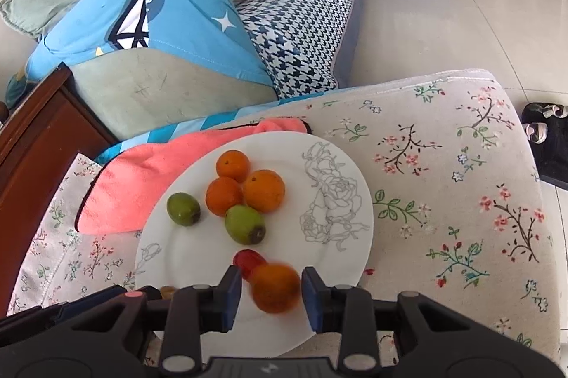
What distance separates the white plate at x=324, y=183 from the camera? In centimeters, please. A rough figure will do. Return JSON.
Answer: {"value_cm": 23}
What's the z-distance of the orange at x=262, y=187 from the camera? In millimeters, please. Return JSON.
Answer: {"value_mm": 231}
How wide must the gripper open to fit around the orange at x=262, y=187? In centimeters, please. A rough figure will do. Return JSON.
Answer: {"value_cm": 3}
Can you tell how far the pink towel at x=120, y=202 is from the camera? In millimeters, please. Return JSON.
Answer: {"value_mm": 322}
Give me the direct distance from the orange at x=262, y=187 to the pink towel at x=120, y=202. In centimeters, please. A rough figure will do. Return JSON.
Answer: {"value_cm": 19}
